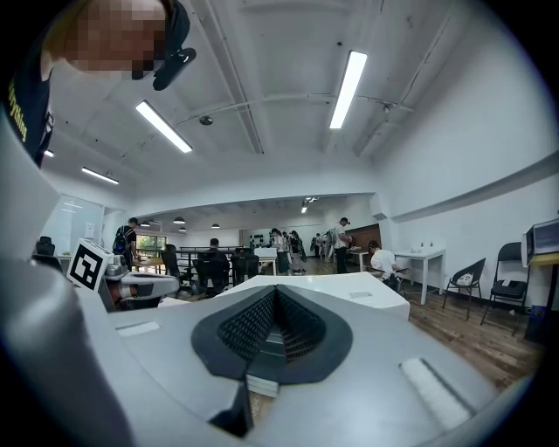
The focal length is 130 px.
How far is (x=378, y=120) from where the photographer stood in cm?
178.6

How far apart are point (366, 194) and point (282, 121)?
252.4cm

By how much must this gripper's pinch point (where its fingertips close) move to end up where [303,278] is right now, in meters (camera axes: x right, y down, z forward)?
(0.094, 0.155, 0.342)

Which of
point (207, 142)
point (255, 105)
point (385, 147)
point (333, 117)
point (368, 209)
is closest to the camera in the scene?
point (333, 117)

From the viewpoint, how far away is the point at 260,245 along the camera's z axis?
494.2cm

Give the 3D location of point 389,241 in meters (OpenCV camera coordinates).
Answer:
(2.566, 0.489, 2.532)

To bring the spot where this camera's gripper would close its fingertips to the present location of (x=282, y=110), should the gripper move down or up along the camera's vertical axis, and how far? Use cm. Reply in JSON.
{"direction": "up", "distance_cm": 205.9}

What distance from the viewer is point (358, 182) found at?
281.8 centimetres

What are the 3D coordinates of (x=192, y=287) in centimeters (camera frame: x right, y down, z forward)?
(-201.9, 156.6, 254.1)

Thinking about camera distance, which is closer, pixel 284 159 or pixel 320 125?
pixel 320 125

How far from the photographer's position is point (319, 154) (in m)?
2.996

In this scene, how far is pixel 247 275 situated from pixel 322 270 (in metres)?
3.242

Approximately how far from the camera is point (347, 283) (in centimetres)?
33.3

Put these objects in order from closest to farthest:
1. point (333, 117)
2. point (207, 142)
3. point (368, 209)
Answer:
point (333, 117)
point (207, 142)
point (368, 209)

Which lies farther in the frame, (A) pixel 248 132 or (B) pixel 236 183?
(B) pixel 236 183

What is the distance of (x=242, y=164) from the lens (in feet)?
10.206

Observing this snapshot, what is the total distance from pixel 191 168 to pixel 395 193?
520.5cm

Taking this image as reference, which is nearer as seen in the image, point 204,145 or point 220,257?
point 220,257

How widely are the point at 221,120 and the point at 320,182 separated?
2.495 metres

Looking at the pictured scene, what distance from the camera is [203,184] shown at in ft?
10.249

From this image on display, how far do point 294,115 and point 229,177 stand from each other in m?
2.053

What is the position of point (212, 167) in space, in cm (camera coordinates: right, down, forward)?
(-179.1, -143.7, 317.6)

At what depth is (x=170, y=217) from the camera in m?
4.786

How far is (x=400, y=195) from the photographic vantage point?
7.009 feet

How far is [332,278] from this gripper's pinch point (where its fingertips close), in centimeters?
37.1

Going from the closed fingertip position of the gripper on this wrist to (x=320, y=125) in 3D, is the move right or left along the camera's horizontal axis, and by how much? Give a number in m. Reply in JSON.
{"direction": "right", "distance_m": 0.871}

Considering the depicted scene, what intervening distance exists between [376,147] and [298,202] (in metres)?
3.164
